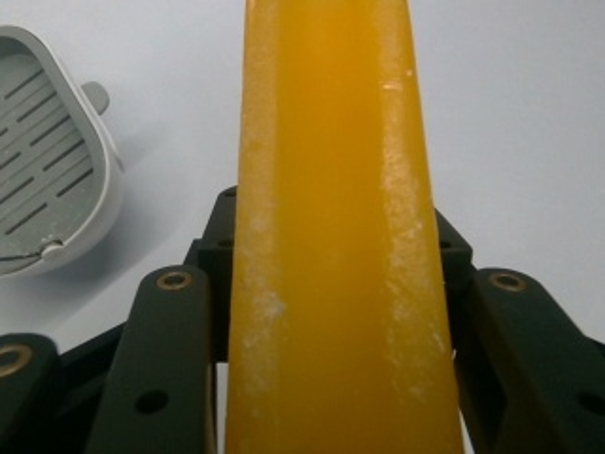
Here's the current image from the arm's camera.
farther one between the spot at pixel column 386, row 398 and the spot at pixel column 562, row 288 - The spot at pixel column 562, row 288
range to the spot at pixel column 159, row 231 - 22.8 cm
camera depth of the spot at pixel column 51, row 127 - 20.2 cm
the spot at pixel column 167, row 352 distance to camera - 6.0 cm
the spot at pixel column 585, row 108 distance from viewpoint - 28.2 cm
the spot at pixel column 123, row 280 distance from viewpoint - 21.8 cm
